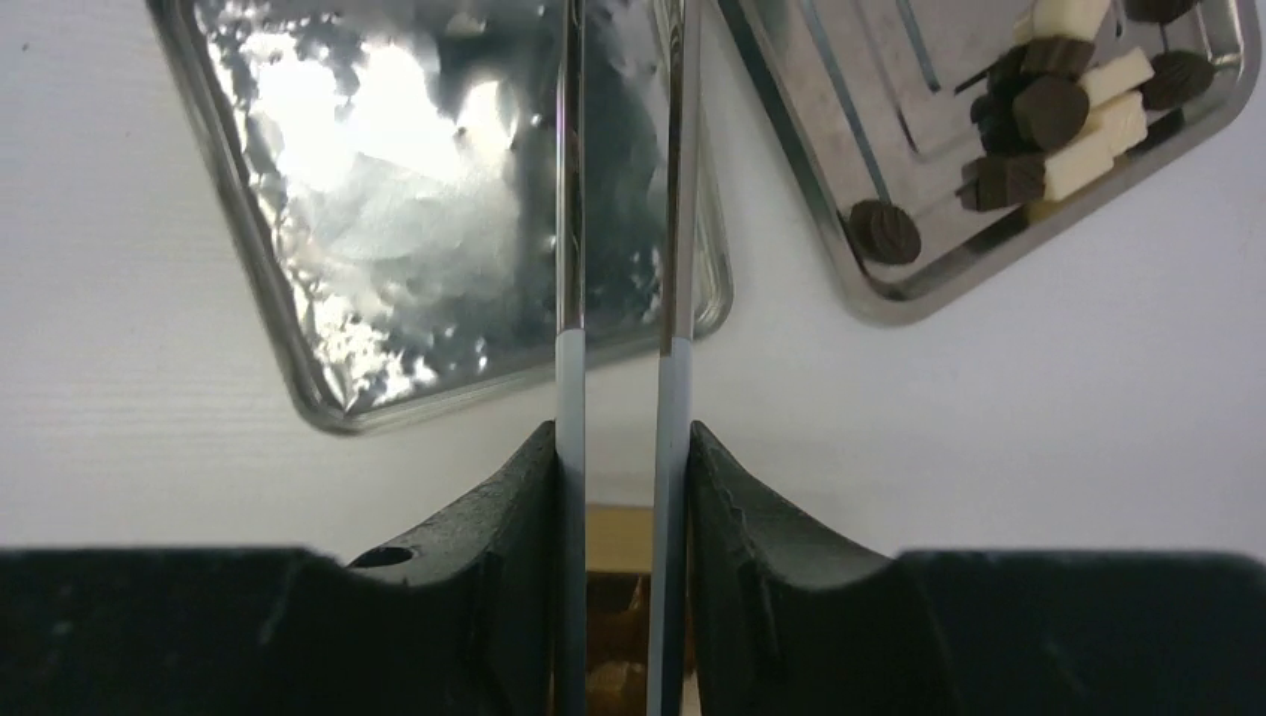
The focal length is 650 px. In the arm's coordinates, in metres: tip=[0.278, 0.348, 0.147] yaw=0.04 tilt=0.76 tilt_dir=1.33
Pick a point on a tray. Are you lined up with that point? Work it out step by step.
Tray: at (868, 67)
Where the gripper would land, going straight down: (546, 351)
Gap right in the image ≈ 0.148 m
Gap up in the image ≈ 0.124 m
Image right, in the arm's axes = (cos(yaw), sin(yaw)) = (cos(0.04), sin(0.04)) = (0.999, 0.040)
Image up, in the arm's axes = (-sin(yaw), cos(yaw)) = (-0.040, 0.999)
Move = gap right × image right + gap up × image up = 0.148 × (0.999, 0.040) + 0.124 × (-0.040, 0.999) = (0.143, 0.130) m
New position = tip + move = (0.278, 0.348) + (0.143, 0.130) = (0.421, 0.478) m
Length of the move = √(0.143² + 0.130²) = 0.193 m
Lined up (within 0.02 m)? 0.193 ≥ 0.02, so no
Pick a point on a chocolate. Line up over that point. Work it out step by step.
Chocolate: at (1180, 82)
Where the gripper would land, going straight down: (546, 351)
Gap right in the image ≈ 0.315 m
Gap up in the image ≈ 0.124 m
Image right, in the arm's axes = (cos(yaw), sin(yaw)) = (cos(0.04), sin(0.04)) = (0.999, 0.040)
Image up, in the arm's axes = (-sin(yaw), cos(yaw)) = (-0.040, 0.999)
Move = gap right × image right + gap up × image up = 0.315 × (0.999, 0.040) + 0.124 × (-0.040, 0.999) = (0.310, 0.136) m
New position = tip + move = (0.278, 0.348) + (0.310, 0.136) = (0.588, 0.484) m
Length of the move = √(0.310² + 0.136²) = 0.339 m
Already lined up (within 0.02 m)? 0.339 ≥ 0.02, so no
